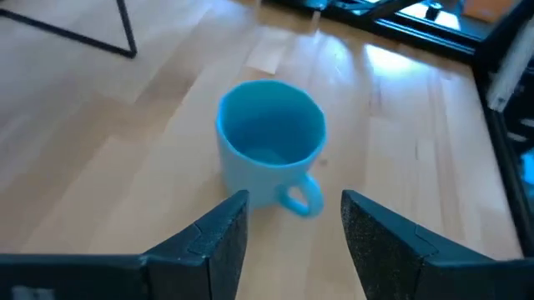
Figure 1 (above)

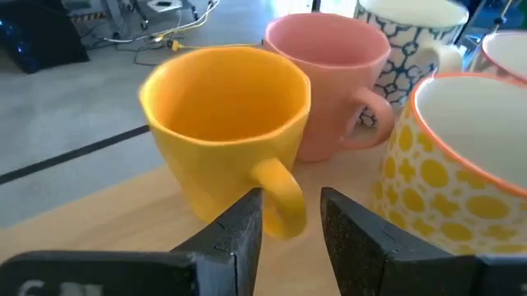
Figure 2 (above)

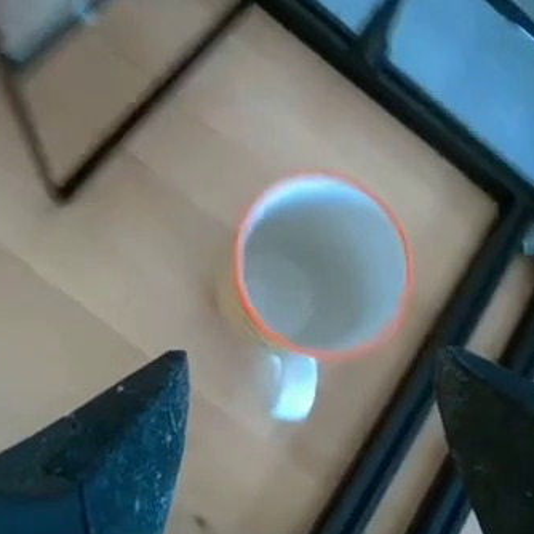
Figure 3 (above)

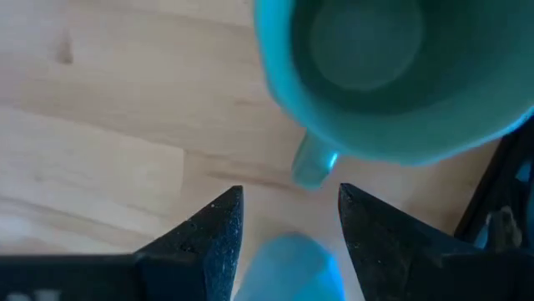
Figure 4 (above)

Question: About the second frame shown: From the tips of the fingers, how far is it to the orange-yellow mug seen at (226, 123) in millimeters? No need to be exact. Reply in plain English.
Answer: Approximately 99 millimetres.

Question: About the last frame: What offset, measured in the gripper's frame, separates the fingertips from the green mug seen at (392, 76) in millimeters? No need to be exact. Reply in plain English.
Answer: The green mug seen at (392, 76) is 68 millimetres right, 40 millimetres up and 79 millimetres forward.

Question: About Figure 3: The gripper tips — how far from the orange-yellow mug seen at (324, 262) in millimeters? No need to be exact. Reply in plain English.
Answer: About 192 millimetres straight-line.

